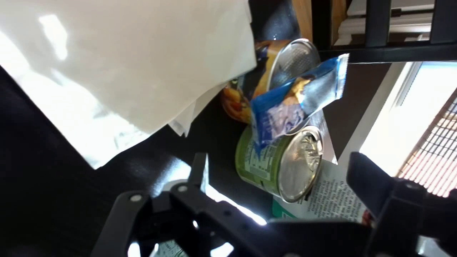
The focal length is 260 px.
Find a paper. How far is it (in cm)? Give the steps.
Pixel: (160, 53)
Edge pixels: (17, 84), (225, 84)
Apparent size = 225 − 17 = 208 px
True size ≈ 14.5 cm
Depth = focal length × true size / apparent size = 260 × 14.5 / 208 = 18.1 cm
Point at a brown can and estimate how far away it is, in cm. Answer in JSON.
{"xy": [294, 59], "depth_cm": 22.3}
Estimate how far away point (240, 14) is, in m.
0.211
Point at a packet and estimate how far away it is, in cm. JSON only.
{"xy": [296, 104], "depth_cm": 21.6}
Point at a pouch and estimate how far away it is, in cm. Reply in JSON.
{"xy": [334, 200], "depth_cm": 30.0}
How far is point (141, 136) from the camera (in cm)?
19.5
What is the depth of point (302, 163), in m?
0.284
